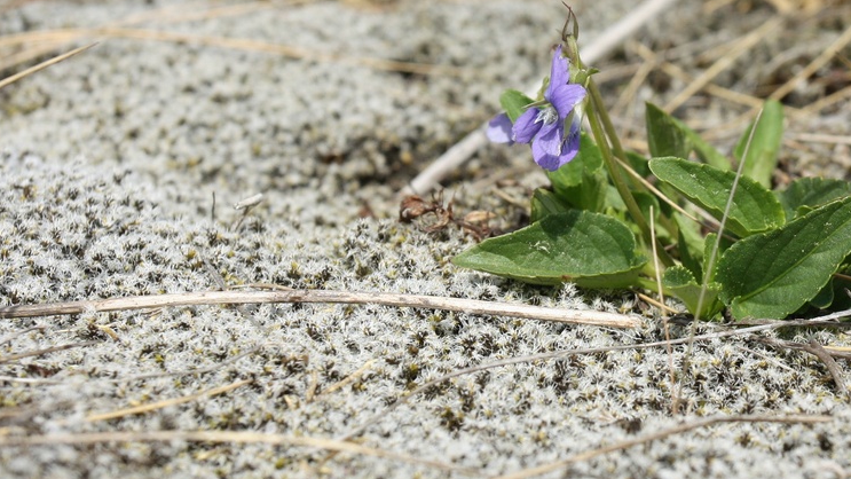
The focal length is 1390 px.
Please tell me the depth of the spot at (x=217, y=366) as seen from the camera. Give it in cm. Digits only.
19.6

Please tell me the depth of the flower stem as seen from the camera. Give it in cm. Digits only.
22.2

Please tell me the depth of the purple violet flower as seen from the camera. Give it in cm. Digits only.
20.5

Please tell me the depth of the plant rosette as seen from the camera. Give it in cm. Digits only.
21.4

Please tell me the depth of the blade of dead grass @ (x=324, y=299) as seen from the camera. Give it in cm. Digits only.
20.9

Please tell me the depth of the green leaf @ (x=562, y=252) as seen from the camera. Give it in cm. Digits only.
21.5

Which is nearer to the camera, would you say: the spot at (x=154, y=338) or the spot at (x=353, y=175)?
spot at (x=154, y=338)

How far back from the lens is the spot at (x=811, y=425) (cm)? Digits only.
19.1

